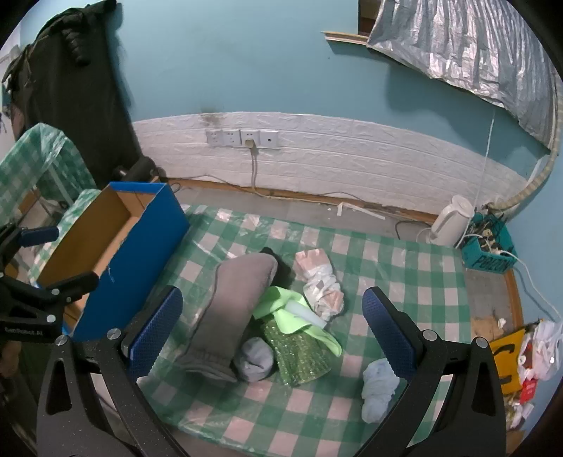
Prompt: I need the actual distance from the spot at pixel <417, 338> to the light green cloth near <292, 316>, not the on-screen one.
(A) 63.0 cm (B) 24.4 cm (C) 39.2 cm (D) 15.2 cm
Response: B

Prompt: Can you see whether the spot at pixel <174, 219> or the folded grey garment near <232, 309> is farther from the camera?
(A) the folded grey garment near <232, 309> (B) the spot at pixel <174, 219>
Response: B

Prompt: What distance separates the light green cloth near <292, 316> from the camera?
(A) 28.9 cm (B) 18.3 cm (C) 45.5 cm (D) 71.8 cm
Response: A

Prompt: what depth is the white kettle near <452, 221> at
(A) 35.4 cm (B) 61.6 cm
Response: B

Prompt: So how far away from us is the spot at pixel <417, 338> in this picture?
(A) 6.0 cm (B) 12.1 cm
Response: A

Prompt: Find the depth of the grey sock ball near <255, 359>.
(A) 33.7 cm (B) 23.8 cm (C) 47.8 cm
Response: B

